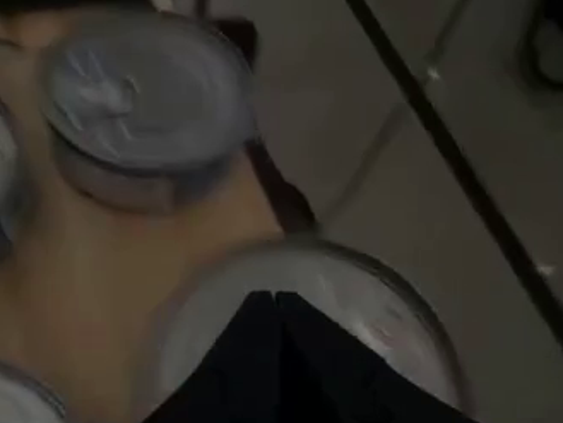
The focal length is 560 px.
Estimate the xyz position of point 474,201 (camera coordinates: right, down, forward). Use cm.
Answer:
(51.1, -2.7, 154.7)

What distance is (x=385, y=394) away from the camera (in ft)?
0.221

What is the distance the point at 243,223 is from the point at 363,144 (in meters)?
1.372

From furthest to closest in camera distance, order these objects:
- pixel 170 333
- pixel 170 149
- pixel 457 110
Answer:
pixel 457 110
pixel 170 149
pixel 170 333

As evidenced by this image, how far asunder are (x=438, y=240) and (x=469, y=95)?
56.9 centimetres

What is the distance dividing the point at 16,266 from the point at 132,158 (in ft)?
0.194

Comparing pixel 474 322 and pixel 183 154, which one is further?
pixel 474 322

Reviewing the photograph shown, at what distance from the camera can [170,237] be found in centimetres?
21.8

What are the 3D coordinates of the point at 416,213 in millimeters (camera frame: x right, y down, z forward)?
(344, 5, 1482)

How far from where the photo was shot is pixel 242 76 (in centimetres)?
22.7

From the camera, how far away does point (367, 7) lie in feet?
6.278

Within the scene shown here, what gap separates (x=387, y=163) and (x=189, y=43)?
4.472ft

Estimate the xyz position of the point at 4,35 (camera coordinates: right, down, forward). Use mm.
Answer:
(-231, -147, 441)

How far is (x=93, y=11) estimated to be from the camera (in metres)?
0.478

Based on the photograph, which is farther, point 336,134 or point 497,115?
point 497,115

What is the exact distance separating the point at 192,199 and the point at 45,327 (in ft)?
0.238

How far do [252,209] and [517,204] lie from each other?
148.6cm

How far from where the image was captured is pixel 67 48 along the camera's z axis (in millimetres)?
209

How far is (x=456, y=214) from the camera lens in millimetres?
1508

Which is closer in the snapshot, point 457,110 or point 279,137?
point 279,137

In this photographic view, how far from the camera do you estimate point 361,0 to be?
6.351 ft

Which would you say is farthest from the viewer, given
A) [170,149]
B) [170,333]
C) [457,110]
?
[457,110]

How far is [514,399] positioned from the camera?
125.9 cm
